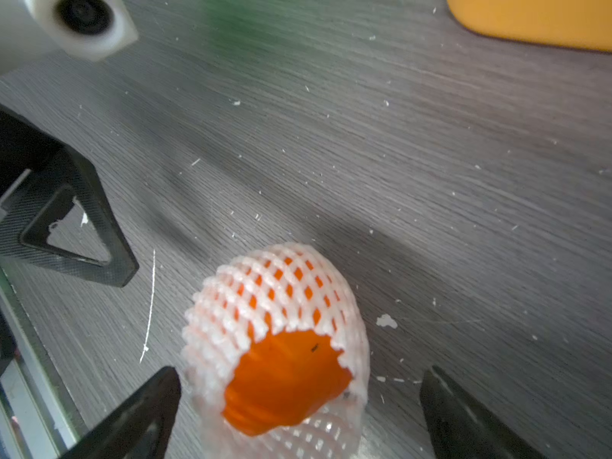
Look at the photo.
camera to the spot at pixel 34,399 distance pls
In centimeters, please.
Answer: ~21.5 centimeters
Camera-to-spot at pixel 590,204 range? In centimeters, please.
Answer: ~12.7 centimeters
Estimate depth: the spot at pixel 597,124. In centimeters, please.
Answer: ~13.3 centimeters
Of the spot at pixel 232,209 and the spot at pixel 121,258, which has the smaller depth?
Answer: the spot at pixel 121,258
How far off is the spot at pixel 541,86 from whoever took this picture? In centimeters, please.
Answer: ~14.5 centimeters
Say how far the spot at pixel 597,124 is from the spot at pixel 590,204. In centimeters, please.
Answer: ~4.0 centimeters
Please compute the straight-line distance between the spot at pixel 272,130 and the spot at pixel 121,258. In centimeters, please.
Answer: ~12.7 centimeters
